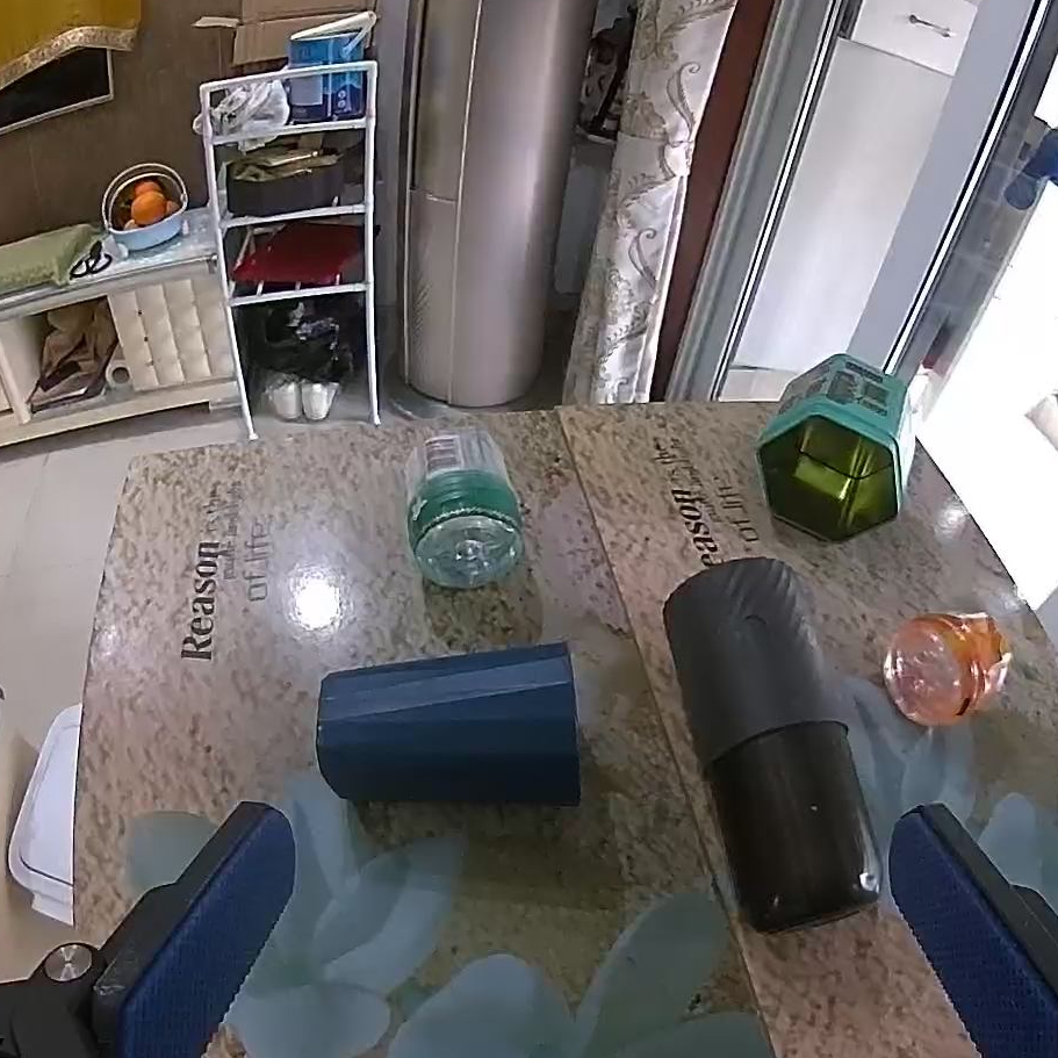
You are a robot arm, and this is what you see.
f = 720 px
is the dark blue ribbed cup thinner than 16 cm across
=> Yep.
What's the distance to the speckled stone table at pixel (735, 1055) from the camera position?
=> 28.2 cm.
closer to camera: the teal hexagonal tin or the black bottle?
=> The black bottle.
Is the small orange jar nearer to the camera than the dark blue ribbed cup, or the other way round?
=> The dark blue ribbed cup.
